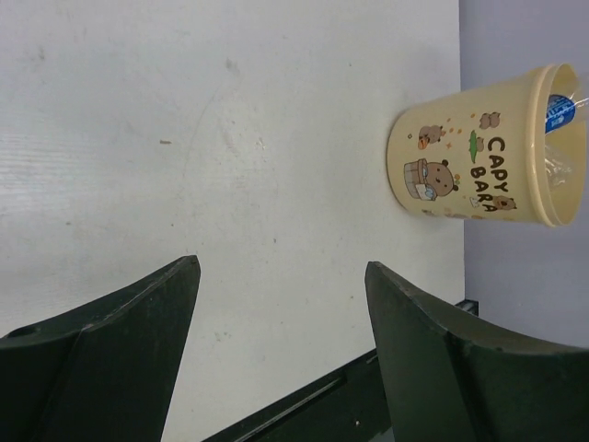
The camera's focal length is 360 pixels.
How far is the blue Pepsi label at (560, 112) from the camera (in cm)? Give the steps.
Real span ≈ 4.4 cm
Edge pixels: (560, 96), (560, 126)
Apparent span = 126 − 96 = 30 px
Depth = focal length × real span / apparent span = 360 × 4.4 / 30 = 52.8 cm
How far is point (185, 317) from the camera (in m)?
0.134
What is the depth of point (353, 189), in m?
0.587
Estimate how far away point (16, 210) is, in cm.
30.0
